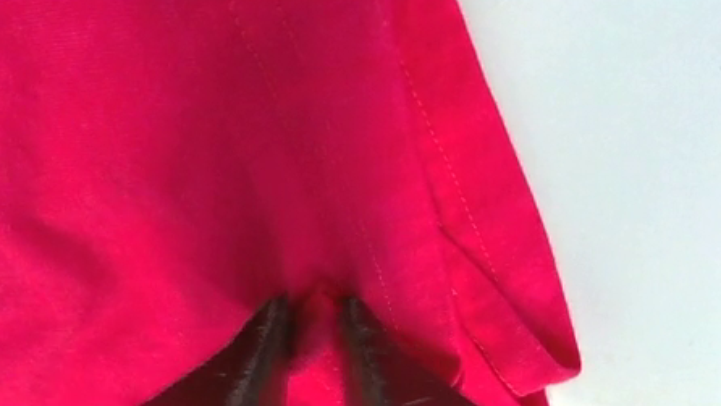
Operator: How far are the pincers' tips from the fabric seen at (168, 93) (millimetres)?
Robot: About 62 millimetres.
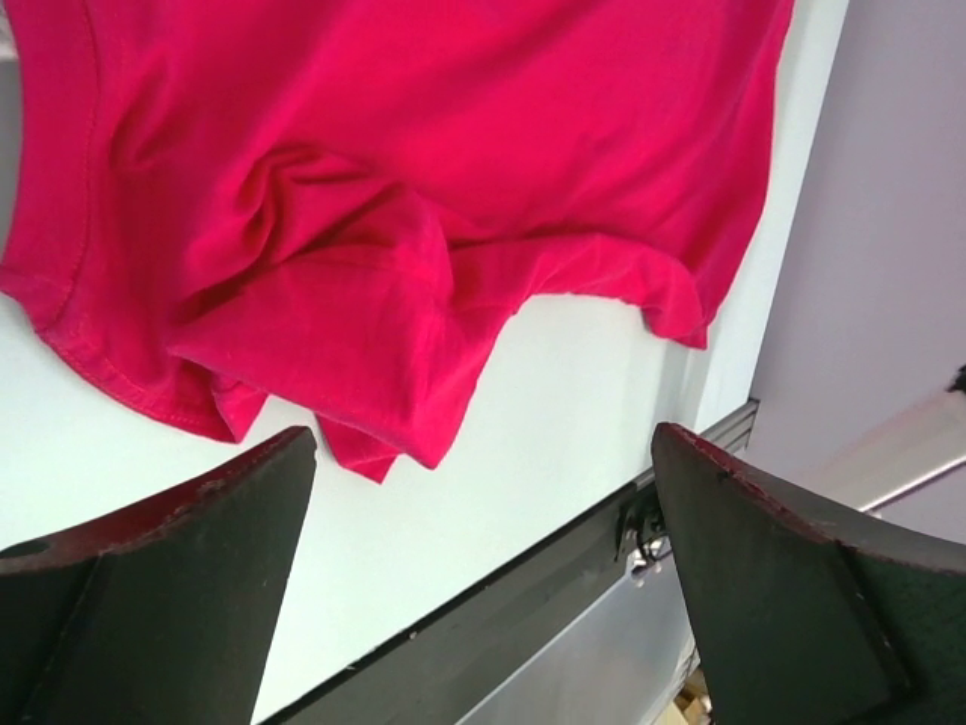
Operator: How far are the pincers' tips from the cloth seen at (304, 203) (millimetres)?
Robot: About 130 millimetres.
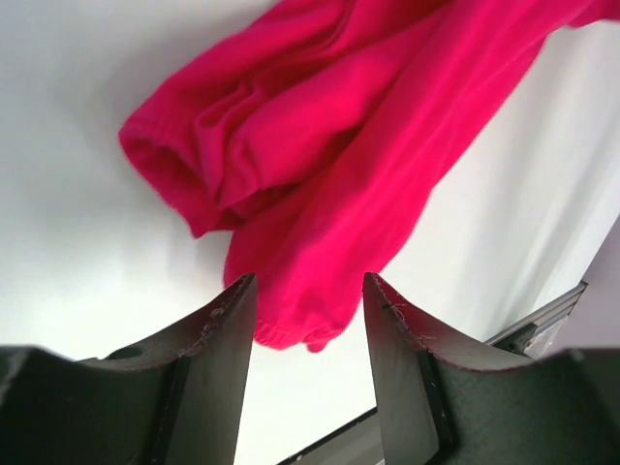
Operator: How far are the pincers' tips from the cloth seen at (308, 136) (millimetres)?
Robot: About 56 millimetres.
